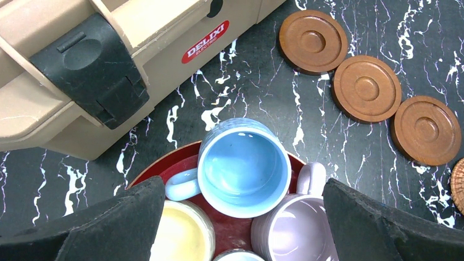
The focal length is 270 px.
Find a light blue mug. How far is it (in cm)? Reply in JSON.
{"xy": [240, 177], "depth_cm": 32.4}
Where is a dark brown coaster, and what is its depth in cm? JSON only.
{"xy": [426, 131], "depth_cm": 40.0}
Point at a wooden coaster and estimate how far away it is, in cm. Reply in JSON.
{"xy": [366, 86], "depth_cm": 40.6}
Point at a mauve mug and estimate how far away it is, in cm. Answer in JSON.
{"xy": [291, 236], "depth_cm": 33.0}
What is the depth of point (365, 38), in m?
0.433
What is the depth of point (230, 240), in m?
0.332
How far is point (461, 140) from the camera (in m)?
0.411
